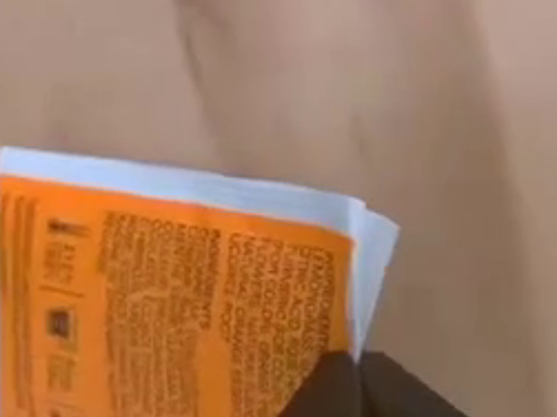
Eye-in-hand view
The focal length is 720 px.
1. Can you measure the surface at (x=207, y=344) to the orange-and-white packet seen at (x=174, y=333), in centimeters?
0.7 centimeters
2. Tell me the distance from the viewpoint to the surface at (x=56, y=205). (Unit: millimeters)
138 millimeters
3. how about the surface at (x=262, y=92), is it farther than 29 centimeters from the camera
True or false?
false
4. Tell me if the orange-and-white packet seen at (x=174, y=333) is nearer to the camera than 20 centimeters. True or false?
true
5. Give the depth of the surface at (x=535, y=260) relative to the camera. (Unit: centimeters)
11.9 centimeters
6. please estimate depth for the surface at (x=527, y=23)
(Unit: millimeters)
118 millimeters
